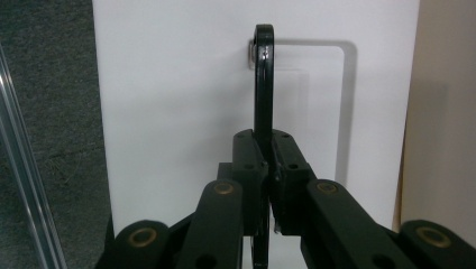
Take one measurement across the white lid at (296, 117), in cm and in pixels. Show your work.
True size ≈ 22.2 cm
Endpoints: (103, 117), (404, 117)
Size in pixels = 404 - 103 = 301 px
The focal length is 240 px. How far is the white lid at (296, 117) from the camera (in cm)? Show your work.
Depth = focal length × true size / size in pixels = 240 × 22.2 / 301 = 17.7 cm
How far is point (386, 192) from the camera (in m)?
0.196
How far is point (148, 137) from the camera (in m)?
0.177
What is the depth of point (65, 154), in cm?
84.8
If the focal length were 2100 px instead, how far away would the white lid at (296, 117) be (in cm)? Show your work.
Depth = focal length × true size / size in pixels = 2100 × 22.2 / 301 = 154.9 cm
